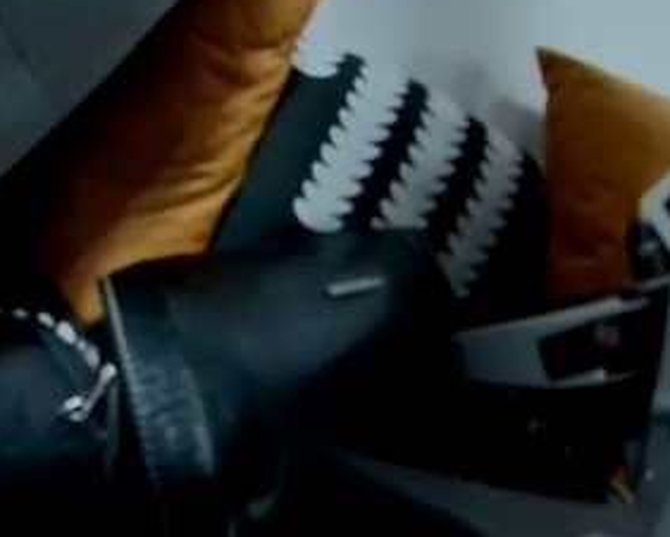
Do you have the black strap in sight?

Yes

